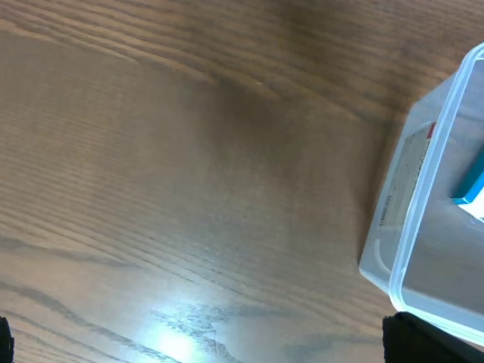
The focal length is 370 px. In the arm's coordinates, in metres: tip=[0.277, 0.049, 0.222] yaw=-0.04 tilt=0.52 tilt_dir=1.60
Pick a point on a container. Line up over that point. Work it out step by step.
Container: at (457, 276)
Going straight down, the gripper lands at: (219, 255)
Error right in the picture ≈ 0.209 m
Error up in the picture ≈ -0.017 m
Picture right, in the arm's axes = (cos(yaw), sin(yaw)) = (cos(-0.04), sin(-0.04)) = (0.999, -0.040)
Picture up, in the arm's axes = (-sin(yaw), cos(yaw)) = (0.040, 0.999)
Move = error right × picture right + error up × picture up = 0.209 × (0.999, -0.040) + (-0.017) × (0.040, 0.999) = (0.208, -0.025) m
Target = tip + move = (0.277, 0.049) + (0.208, -0.025) = (0.485, 0.024) m
Distance to move = √(0.208² + (-0.025)²) = 0.209 m
Already lined up (within 0.02 m)? 0.209 ≥ 0.02, so no
